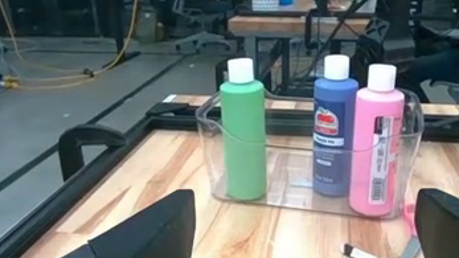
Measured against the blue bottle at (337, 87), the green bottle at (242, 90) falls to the left in the image.
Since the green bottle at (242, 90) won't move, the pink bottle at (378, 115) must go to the left in the image to meet it.
